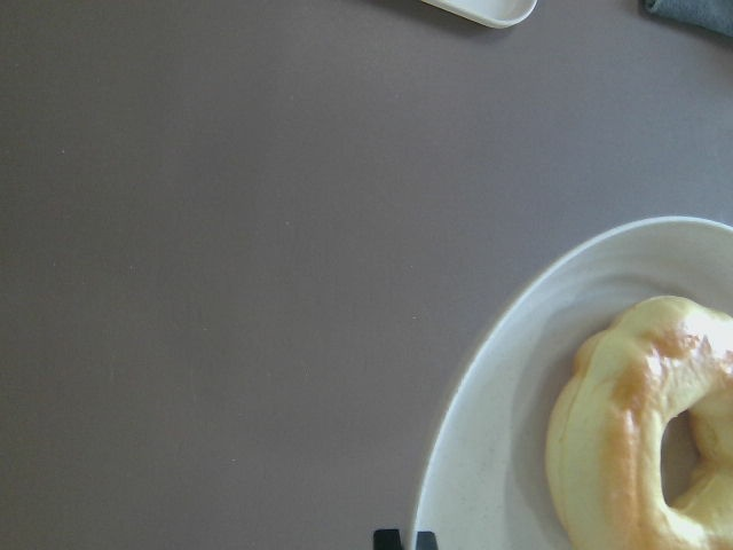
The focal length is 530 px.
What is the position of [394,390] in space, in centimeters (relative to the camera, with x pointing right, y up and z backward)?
(1.7, -7.1, -33.7)

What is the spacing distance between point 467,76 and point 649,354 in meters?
0.24

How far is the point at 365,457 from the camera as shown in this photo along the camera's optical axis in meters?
0.33

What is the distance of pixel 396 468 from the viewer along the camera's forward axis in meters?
0.34

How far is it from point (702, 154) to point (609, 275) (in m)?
0.32

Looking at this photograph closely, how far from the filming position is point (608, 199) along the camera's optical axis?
1.308 ft

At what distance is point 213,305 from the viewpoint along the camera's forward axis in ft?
0.99

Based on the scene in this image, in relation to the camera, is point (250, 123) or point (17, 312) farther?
point (250, 123)

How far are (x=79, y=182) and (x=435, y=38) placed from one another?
23.8cm

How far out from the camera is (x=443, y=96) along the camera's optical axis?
0.36m

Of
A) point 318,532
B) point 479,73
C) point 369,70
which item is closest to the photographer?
point 318,532

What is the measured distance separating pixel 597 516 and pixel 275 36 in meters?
0.30

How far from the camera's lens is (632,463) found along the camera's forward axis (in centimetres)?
18.0

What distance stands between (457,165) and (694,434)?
8.53 inches

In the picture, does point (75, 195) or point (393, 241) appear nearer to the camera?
point (75, 195)

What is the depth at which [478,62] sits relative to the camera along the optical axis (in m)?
0.37

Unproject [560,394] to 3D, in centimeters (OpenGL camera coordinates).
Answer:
(7.0, -4.2, -19.3)

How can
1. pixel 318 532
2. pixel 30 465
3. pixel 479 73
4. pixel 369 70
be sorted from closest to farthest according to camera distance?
pixel 30 465, pixel 318 532, pixel 369 70, pixel 479 73

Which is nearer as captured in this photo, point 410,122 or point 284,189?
point 284,189

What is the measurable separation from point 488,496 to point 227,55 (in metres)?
0.27

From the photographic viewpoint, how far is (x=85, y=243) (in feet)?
0.93

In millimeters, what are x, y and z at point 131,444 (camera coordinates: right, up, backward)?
(-127, -89, -286)

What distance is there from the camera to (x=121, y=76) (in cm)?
29.2
